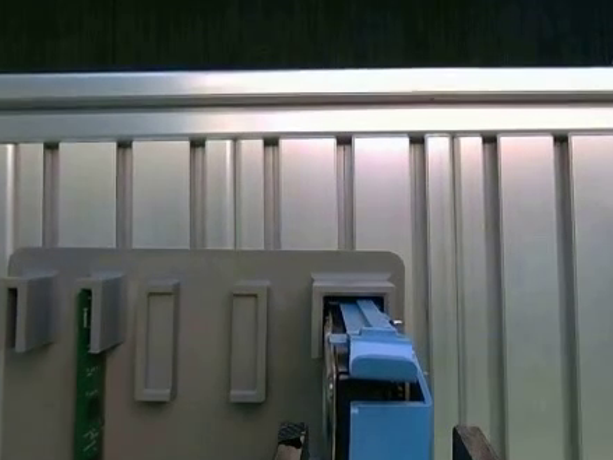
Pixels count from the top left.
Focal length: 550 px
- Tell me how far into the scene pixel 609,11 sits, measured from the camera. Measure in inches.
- about 43.0 in
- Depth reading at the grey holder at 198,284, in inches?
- about 11.4 in
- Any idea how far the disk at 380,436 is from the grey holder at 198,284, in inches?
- about 6.7 in
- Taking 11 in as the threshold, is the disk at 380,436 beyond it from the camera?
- no
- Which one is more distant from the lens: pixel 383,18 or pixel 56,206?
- pixel 383,18
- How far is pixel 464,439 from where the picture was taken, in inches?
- about 5.4 in
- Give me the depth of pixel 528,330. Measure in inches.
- about 11.5 in
